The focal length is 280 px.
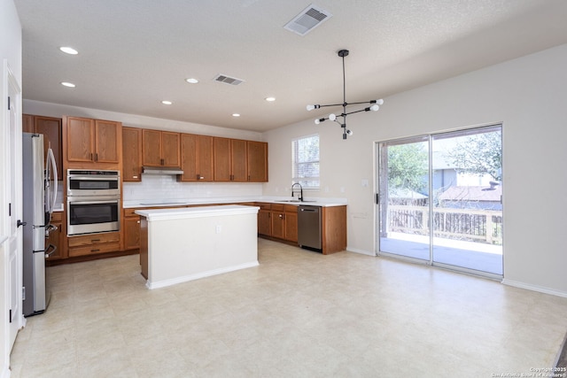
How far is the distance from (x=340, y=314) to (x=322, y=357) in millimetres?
684

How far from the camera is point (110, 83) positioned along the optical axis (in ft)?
12.7

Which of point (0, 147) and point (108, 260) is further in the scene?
point (108, 260)

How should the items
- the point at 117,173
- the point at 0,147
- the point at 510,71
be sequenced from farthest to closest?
the point at 117,173
the point at 510,71
the point at 0,147

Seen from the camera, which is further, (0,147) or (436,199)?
(436,199)

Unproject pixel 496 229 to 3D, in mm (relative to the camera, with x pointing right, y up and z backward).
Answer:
(2723, -521, -3578)

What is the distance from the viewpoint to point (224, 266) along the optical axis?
3.91 m

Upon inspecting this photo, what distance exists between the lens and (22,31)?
2.55 m

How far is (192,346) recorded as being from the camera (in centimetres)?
212

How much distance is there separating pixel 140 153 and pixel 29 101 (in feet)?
5.86

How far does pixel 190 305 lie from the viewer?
2.84 m

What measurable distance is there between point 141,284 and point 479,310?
3724 mm

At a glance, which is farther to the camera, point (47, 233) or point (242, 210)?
point (242, 210)

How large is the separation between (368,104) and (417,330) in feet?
12.3

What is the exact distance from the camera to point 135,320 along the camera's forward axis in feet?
8.29

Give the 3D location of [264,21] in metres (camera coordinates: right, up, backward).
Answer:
(-0.17, 1.47, -2.46)

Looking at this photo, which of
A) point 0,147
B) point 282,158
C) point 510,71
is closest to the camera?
point 0,147

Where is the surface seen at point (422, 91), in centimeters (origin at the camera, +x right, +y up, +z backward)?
(206, 145, -415)

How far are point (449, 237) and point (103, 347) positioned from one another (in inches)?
166

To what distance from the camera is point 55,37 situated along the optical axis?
8.80ft

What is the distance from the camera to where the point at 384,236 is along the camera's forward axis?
480cm

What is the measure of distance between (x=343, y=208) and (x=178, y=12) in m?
3.96

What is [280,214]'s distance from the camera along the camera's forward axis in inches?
232
